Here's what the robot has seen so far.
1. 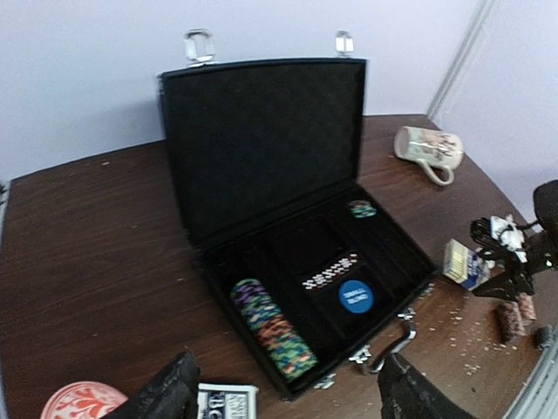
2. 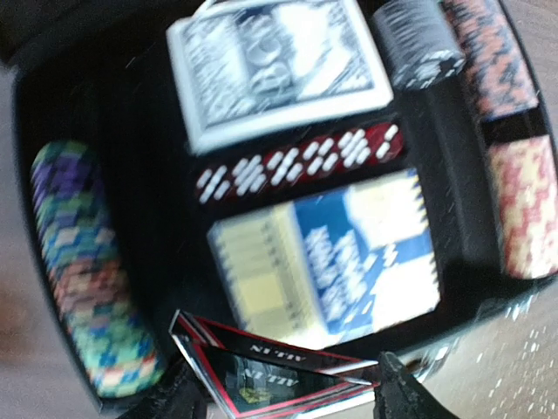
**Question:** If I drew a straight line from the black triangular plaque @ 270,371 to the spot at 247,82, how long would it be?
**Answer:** 4.3 inches

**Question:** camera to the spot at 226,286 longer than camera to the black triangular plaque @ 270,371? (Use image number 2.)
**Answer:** yes

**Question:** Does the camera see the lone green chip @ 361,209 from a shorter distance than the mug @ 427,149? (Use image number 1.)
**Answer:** yes

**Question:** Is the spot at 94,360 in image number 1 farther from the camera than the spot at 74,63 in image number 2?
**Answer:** yes

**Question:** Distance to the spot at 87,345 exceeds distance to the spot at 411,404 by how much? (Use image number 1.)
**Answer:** 7.9 inches

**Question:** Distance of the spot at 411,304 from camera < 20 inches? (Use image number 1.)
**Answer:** yes

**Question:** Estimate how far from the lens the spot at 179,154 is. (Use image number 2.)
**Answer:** 4.8 inches

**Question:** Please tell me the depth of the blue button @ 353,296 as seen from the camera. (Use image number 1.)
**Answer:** 14.7 inches

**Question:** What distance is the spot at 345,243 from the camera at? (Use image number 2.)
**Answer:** 4.8 inches

